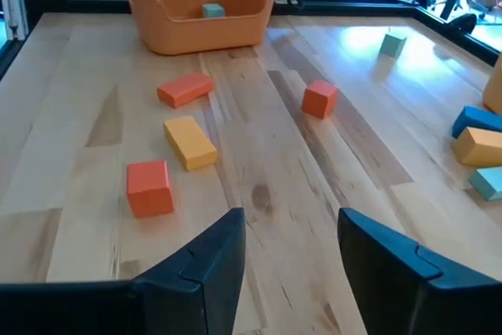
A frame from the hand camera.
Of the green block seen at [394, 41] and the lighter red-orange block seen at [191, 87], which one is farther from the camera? green block
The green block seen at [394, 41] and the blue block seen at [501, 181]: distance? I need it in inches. 12.0
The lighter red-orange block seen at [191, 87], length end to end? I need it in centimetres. 6.4
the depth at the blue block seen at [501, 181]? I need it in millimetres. 284
